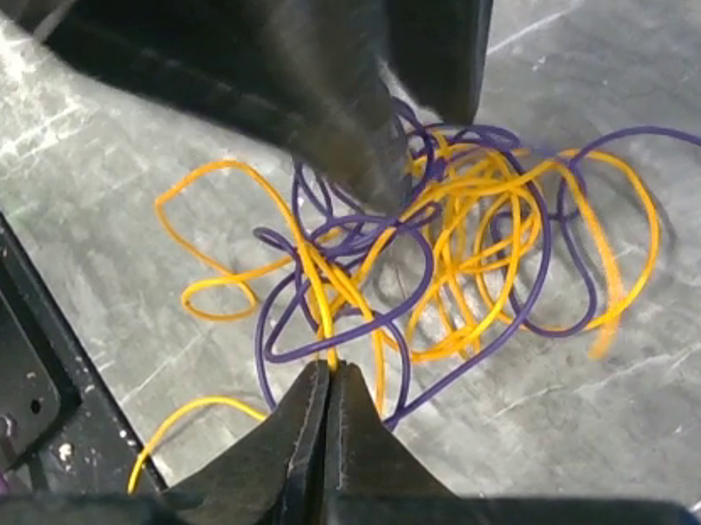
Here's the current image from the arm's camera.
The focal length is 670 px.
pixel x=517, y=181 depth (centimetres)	19
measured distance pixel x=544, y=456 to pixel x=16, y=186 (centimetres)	25
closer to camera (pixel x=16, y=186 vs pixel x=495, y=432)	pixel x=495, y=432
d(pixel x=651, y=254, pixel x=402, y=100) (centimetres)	9
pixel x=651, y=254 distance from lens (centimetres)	18
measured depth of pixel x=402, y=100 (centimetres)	21
